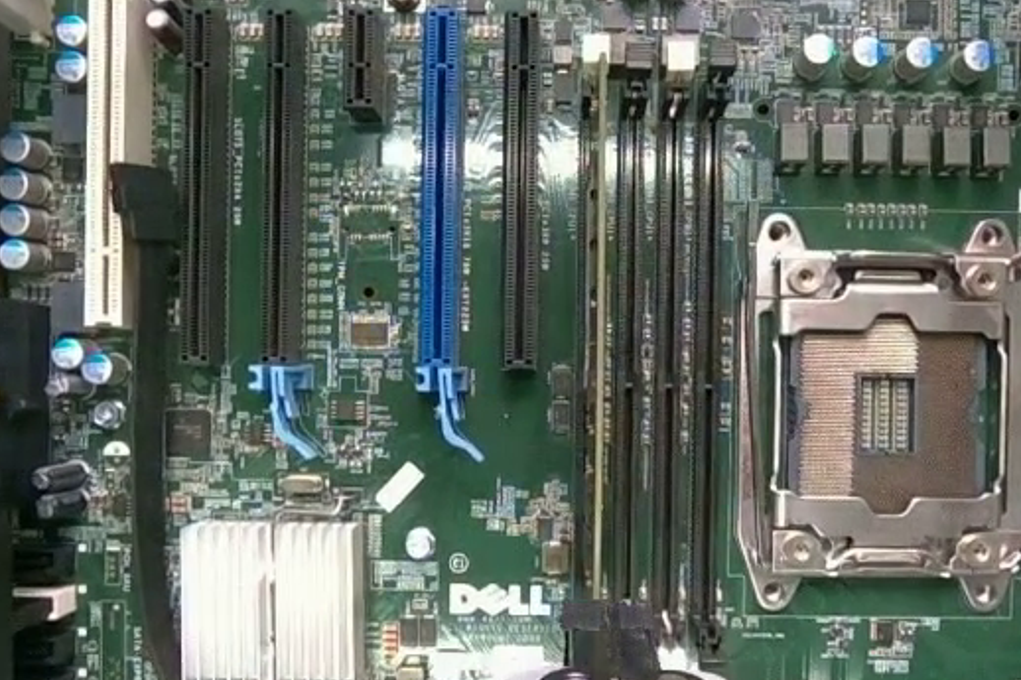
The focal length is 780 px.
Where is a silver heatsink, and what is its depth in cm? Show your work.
Position in the image: (269, 590)
Edge pixels: (180, 606), (363, 606)
Apparent size = 363 - 180 = 183 px
Physical size ~ 4.5 cm
Depth = focal length * physical size / apparent size = 780 * 4.5 / 183 = 19.2 cm
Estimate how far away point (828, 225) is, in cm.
20.3
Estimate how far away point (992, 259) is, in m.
0.199
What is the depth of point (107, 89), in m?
0.190
